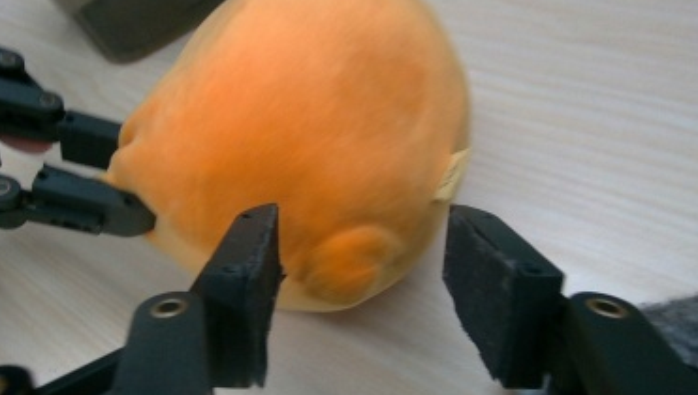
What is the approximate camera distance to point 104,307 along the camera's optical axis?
7.46 inches

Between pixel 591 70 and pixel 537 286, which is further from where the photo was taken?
pixel 591 70

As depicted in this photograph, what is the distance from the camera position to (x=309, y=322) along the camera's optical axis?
17.5cm

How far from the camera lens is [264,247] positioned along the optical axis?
3.12 inches

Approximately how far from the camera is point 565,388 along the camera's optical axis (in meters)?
0.067

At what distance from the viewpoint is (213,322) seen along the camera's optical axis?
0.068 m

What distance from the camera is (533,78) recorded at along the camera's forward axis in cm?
24.3

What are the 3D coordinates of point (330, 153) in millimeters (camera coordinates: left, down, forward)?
(6, -13, 124)

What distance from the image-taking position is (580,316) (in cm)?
6.6

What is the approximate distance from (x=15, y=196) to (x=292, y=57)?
0.098m

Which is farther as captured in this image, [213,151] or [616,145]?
[616,145]

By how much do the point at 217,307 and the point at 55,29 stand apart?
0.397 meters

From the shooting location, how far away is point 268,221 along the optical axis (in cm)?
8.9

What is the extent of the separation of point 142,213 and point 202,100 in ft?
0.159

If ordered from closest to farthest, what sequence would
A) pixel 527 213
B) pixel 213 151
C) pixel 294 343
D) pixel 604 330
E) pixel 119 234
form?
1. pixel 604 330
2. pixel 213 151
3. pixel 119 234
4. pixel 294 343
5. pixel 527 213

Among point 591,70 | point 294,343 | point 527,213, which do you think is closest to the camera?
point 294,343

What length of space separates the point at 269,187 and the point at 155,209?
0.044 meters

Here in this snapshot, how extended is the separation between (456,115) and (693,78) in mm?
172

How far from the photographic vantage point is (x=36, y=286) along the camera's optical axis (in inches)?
7.88

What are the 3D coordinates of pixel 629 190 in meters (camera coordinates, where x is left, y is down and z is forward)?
(-0.130, -0.003, 0.195)

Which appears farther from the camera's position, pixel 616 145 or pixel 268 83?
pixel 616 145

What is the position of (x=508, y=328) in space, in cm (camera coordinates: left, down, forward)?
(-2.8, 2.3, 7.3)

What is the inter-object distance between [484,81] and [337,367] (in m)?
0.180
